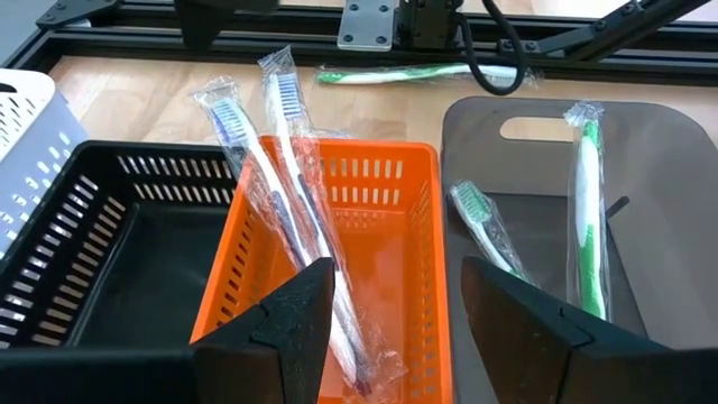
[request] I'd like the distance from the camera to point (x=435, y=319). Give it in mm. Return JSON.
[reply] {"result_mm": 164}
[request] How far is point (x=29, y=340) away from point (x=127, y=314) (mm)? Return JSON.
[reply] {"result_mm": 44}
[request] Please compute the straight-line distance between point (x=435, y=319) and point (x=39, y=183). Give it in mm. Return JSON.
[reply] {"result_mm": 224}
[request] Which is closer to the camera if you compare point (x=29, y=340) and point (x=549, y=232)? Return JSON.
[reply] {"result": "point (x=29, y=340)"}
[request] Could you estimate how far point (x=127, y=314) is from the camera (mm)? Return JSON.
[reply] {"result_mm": 219}
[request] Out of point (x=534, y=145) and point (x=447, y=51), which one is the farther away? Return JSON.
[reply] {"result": "point (x=447, y=51)"}
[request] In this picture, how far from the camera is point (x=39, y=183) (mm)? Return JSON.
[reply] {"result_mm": 199}
